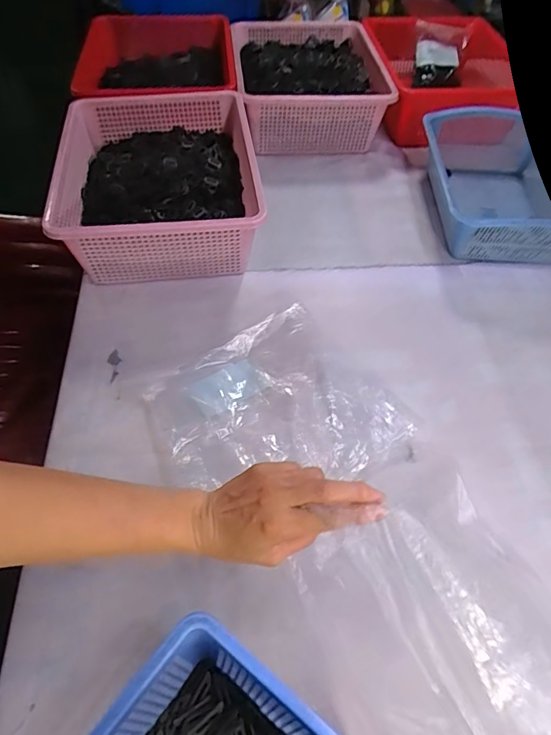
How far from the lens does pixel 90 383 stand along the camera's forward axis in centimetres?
61.7

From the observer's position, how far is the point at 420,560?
32.4cm

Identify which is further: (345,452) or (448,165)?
(448,165)

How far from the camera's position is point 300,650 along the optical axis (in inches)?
17.36

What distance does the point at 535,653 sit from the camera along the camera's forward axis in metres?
0.33

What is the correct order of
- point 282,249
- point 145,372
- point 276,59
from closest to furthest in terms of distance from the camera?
point 145,372 < point 282,249 < point 276,59

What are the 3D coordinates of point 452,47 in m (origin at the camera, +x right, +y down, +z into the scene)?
(0.421, -0.759, 1.073)

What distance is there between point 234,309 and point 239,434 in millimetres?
225

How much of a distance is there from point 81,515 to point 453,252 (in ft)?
2.19

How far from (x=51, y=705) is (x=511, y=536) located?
1.635 feet

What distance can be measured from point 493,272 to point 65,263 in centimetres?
79.2

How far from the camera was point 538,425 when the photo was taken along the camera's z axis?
0.59 m

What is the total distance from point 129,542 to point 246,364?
33.3 cm

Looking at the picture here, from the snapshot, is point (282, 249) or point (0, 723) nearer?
point (0, 723)

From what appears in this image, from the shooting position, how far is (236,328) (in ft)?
2.16

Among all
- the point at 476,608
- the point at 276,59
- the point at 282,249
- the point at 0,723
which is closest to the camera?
the point at 476,608

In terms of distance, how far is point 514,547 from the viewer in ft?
1.67

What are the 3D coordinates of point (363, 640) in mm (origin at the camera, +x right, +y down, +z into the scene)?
(86, 266, 440)

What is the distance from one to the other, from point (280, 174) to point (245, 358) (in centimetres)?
46.3

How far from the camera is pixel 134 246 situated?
0.65m

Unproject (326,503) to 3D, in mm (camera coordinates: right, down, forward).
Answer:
(38, 101, 336)

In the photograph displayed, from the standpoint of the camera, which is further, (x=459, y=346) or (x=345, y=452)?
(x=459, y=346)

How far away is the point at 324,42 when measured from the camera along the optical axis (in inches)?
40.90
